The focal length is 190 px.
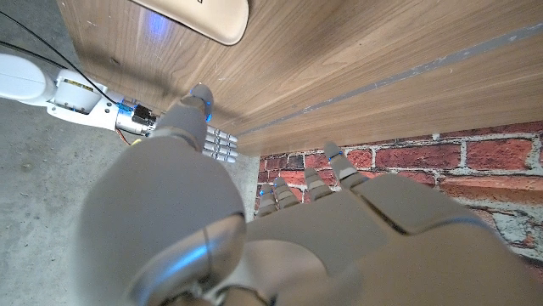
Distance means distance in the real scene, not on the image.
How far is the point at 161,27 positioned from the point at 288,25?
0.208m

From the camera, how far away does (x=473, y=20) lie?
211 millimetres

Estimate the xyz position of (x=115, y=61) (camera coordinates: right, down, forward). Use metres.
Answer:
(-0.341, -0.199, 0.425)

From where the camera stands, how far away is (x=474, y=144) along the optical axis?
0.416 metres

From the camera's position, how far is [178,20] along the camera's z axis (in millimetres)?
221

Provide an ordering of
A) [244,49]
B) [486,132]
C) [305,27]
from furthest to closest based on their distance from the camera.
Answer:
[486,132], [244,49], [305,27]

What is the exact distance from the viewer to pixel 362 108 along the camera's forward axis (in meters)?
0.421

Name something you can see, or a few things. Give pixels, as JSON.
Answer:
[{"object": "glasses case", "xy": [197, 19]}]

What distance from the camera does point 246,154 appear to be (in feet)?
3.423

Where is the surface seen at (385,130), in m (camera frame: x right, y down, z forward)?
(0.314, -0.067, 0.502)

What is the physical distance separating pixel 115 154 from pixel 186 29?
2.220 ft

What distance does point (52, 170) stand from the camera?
66.3 cm

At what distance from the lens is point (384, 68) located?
0.300m

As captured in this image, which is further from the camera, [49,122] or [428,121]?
[49,122]

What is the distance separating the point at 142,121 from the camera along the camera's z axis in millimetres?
381

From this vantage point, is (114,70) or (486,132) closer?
(486,132)

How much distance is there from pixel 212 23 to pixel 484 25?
1.030ft

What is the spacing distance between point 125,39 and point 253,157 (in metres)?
0.771
